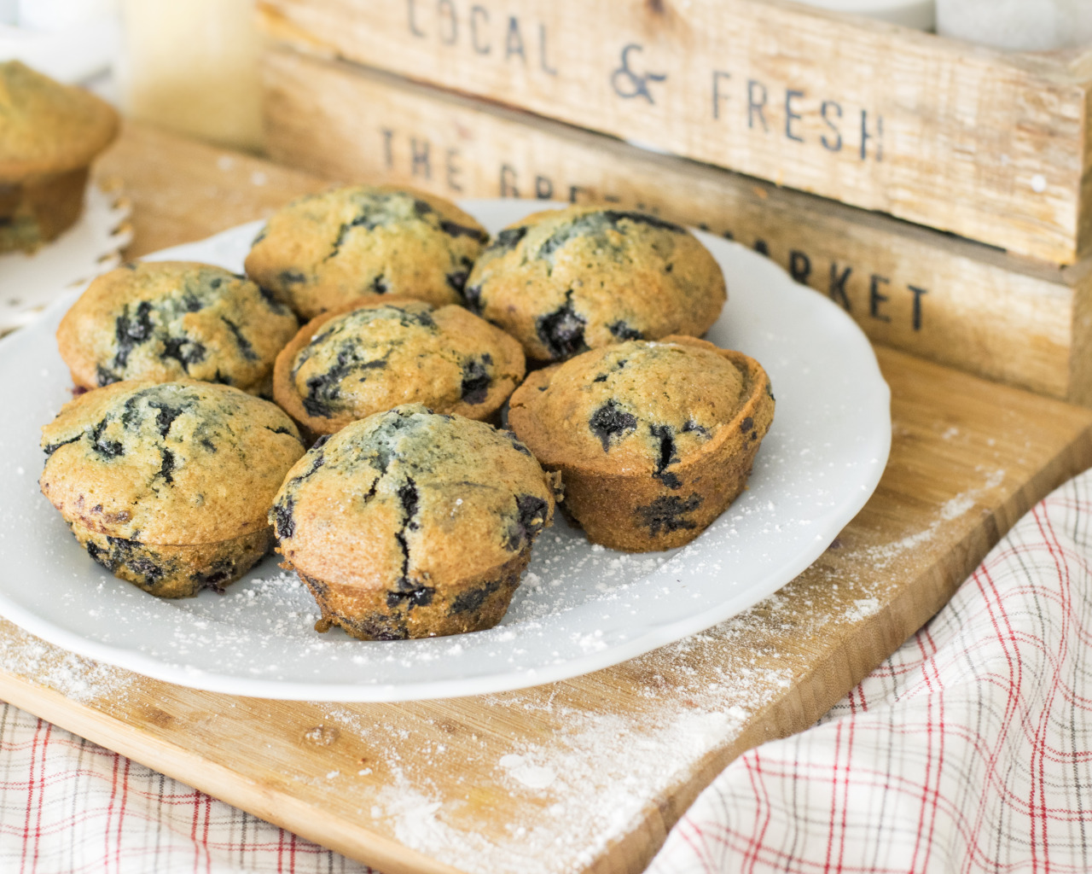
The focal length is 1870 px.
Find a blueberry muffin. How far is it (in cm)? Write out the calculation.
Position in the image: (412, 522)
Edges: (281, 544), (554, 500)
Apparent size = sqrt((554 - 281)^2 + (544 - 500)^2) = 277 px
Real size ≈ 7.2 cm
Distance from the camera = focal length * real size / apparent size = 1870 * 7.2 / 277 = 48.6 cm
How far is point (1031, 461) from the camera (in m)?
0.577
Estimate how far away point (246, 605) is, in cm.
52.1
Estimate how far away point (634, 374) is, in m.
0.523
